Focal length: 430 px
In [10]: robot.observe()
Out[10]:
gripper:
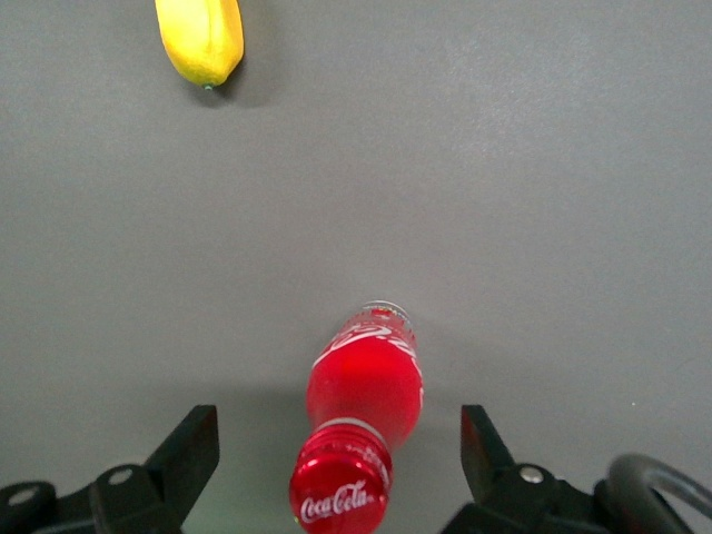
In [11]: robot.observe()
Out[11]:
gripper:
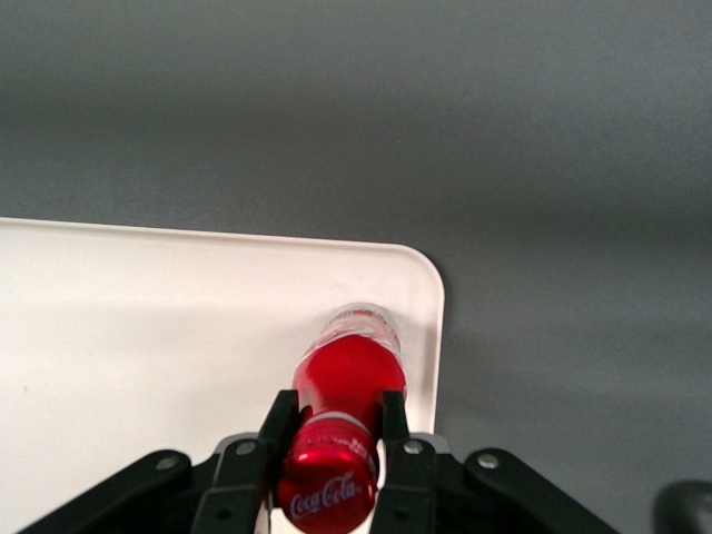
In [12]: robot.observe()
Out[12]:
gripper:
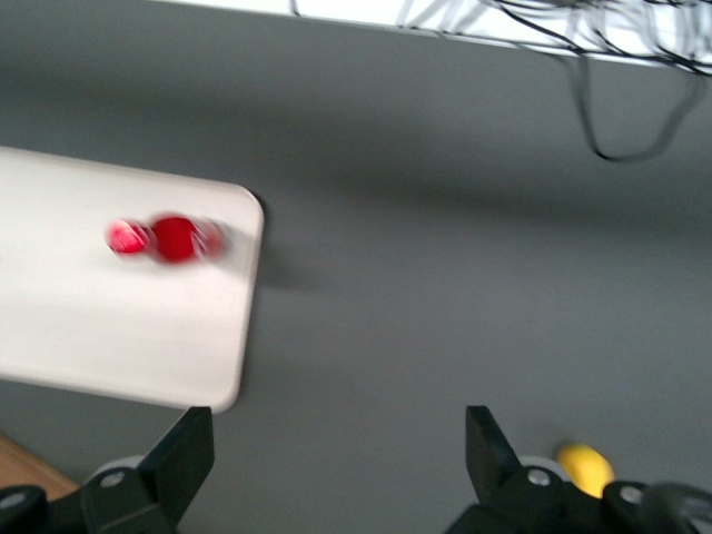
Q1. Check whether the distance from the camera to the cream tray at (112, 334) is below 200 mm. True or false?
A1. False.

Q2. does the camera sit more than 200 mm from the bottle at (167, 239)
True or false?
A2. True.

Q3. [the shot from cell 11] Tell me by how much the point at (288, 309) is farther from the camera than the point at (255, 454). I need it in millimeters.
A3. 199 mm.

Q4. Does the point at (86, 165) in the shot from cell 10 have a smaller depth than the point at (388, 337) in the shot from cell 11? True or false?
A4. False.

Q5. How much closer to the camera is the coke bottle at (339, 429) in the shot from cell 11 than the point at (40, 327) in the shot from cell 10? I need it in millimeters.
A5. 195 mm.

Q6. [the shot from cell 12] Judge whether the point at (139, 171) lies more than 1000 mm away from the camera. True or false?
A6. False.

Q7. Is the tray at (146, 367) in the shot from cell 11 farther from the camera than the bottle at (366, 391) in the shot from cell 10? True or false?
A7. True.

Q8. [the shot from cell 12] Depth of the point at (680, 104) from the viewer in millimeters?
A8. 511 mm.

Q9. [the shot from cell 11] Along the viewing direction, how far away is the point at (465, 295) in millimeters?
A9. 301 mm.

